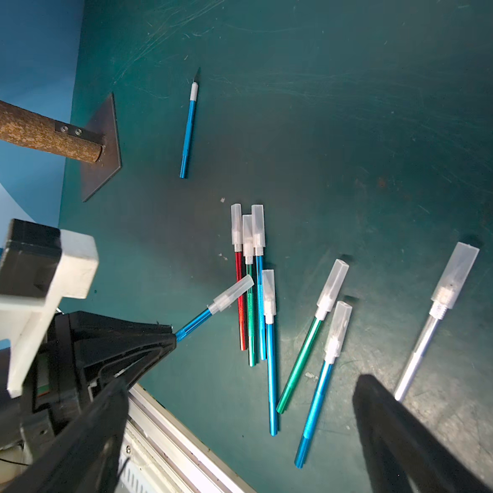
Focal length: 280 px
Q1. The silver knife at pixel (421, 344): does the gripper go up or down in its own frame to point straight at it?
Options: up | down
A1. down

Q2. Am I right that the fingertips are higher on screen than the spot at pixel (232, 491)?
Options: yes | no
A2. yes

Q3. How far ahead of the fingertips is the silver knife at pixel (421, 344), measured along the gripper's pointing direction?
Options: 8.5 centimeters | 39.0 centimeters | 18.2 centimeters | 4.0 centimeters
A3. 8.5 centimeters

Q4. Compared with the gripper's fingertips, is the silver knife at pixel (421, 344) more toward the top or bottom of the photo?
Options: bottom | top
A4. top

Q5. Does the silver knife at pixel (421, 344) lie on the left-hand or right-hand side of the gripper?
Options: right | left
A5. right

